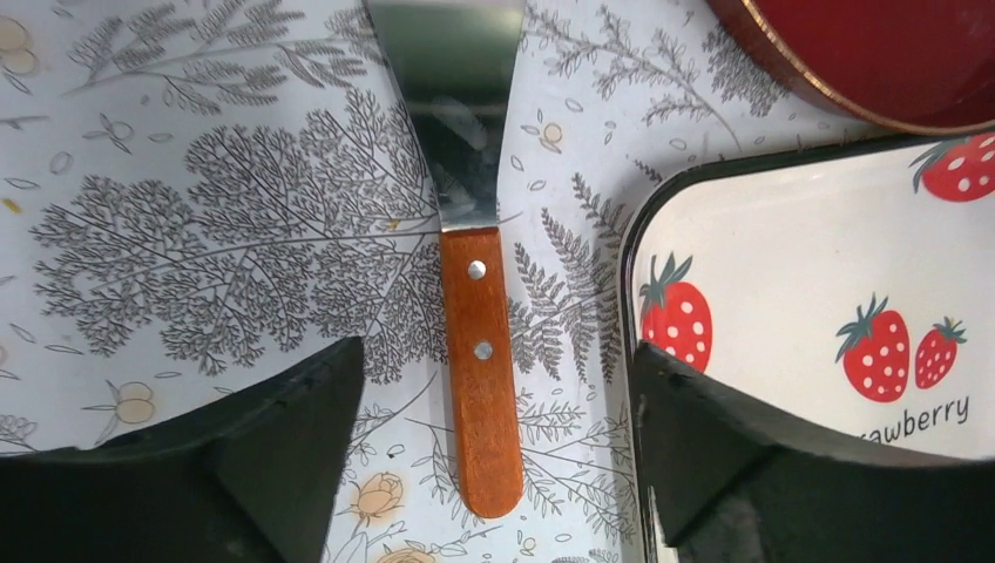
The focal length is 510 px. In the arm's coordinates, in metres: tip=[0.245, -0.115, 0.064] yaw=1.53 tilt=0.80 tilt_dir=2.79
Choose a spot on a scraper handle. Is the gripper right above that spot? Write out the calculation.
Scraper handle: pixel (474, 299)
Spot straight below the gripper: (461, 325)
Error right in the picture ≈ 0.005 m
Error up in the picture ≈ 0.009 m
Picture right, in the arm's axes = (cos(yaw), sin(yaw)) = (cos(1.53), sin(1.53)) = (0.041, 0.999)
Picture up, in the arm's axes = (-sin(yaw), cos(yaw)) = (-0.999, 0.041)
Move = error right · picture right + error up · picture up = 0.005 · (0.041, 0.999) + 0.009 · (-0.999, 0.041) = (-0.009, 0.005) m
New position = tip + move = (0.245, -0.115) + (-0.009, 0.005) = (0.236, -0.110) m
Distance to move = √((-0.009)² + 0.005²) = 0.010 m
Lined up (within 0.02 m)? 0.010 < 0.02, so yes
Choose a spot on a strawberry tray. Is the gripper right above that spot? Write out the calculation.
Strawberry tray: pixel (810, 257)
Spot straight below the gripper: (461, 325)
Error right in the picture ≈ 0.175 m
Error up in the picture ≈ 0.022 m
Picture right, in the arm's axes = (cos(yaw), sin(yaw)) = (cos(1.53), sin(1.53)) = (0.041, 0.999)
Picture up, in the arm's axes = (-sin(yaw), cos(yaw)) = (-0.999, 0.041)
Move = error right · picture right + error up · picture up = 0.175 · (0.041, 0.999) + 0.022 · (-0.999, 0.041) = (-0.015, 0.176) m
New position = tip + move = (0.245, -0.115) + (-0.015, 0.176) = (0.230, 0.061) m
Distance to move = √((-0.015)² + 0.176²) = 0.177 m
Lined up (within 0.02 m)? 0.177 ≥ 0.02, so no
